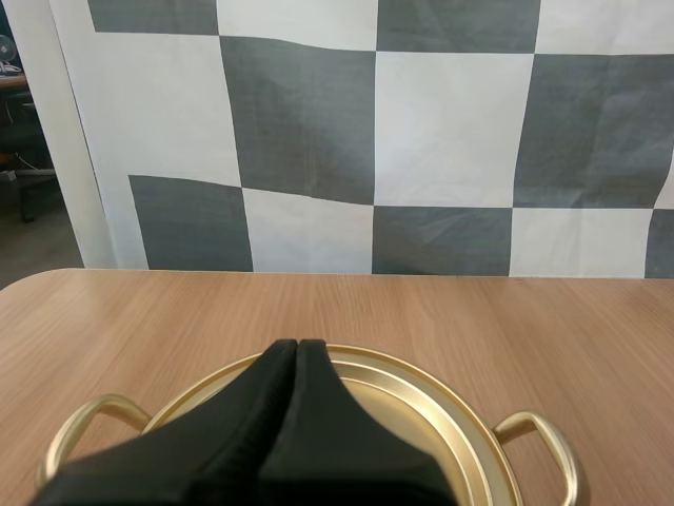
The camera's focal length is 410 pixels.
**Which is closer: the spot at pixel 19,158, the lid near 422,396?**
the lid near 422,396

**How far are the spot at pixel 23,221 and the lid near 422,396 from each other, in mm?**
~2917 mm

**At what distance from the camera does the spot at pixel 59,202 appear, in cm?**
~265.2 cm

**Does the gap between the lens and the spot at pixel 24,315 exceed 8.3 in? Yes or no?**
yes

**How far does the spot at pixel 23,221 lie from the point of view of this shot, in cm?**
~238.9 cm

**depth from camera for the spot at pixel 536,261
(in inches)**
~18.5 in

